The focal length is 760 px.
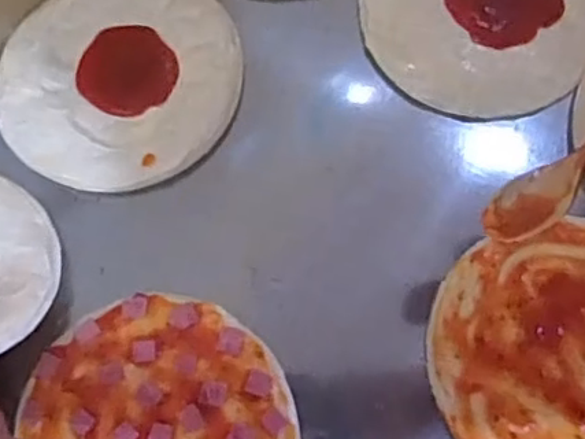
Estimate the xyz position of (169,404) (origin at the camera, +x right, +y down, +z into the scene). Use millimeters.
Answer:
(-88, 131, 544)

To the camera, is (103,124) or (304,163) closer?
(103,124)

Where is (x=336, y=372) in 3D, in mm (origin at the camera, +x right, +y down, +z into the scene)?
(62, 217, 1085)

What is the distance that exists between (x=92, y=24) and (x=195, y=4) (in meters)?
0.087

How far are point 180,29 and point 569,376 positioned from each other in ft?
1.328

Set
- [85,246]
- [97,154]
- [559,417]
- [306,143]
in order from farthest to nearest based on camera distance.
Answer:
[306,143] > [85,246] > [97,154] > [559,417]

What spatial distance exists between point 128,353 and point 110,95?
8.29 inches

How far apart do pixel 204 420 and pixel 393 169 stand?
695 millimetres

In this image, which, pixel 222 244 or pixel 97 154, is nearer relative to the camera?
pixel 97 154

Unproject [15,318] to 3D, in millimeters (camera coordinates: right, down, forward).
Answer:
(-193, 69, 535)

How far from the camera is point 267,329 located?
1.083 meters

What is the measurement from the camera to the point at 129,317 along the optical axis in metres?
0.559

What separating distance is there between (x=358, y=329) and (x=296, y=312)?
0.099m

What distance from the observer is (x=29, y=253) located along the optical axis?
0.570m

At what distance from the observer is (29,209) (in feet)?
1.948

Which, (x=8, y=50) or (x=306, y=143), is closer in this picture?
(x=8, y=50)

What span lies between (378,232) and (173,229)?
0.312 metres

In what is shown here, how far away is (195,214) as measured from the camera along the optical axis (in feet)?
3.566

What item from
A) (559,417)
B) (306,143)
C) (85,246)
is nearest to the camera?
(559,417)

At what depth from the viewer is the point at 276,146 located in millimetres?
1122

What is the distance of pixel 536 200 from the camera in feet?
1.378

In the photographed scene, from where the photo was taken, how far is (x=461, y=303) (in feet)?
1.853

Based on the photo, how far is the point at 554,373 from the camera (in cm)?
54.6
